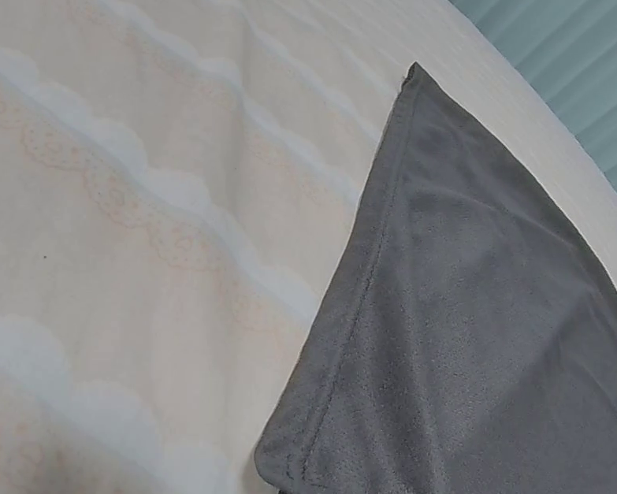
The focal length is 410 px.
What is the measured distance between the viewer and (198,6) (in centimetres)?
23.8

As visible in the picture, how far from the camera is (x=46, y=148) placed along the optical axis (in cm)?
12.8

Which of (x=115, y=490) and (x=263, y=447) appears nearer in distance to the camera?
(x=115, y=490)

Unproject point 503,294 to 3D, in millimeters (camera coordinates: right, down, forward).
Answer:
(117, 25, 230)

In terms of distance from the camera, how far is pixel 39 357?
9.3cm

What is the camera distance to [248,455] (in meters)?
0.110

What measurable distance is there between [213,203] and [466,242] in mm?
153

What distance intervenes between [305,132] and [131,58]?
0.306 feet

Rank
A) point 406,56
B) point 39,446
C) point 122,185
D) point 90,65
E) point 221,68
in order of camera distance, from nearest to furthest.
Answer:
point 39,446 < point 122,185 < point 90,65 < point 221,68 < point 406,56

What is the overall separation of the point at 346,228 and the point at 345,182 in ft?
0.110

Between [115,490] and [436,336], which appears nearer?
[115,490]

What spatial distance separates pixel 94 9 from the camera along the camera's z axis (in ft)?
0.604

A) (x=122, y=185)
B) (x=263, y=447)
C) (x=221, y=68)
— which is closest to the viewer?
(x=263, y=447)

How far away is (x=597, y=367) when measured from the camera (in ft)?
0.895

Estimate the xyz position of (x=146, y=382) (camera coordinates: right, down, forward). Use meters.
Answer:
(-0.046, 0.036, 0.106)

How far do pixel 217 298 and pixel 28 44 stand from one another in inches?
5.39

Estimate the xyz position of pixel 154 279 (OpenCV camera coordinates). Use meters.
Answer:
(-0.048, 0.009, 0.125)

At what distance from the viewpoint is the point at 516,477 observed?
6.09 inches

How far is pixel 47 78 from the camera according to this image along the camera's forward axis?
14.5cm

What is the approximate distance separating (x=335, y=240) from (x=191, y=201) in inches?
2.58

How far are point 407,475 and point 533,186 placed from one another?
1.079 ft

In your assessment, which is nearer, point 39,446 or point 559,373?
point 39,446

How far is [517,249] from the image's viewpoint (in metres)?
0.276
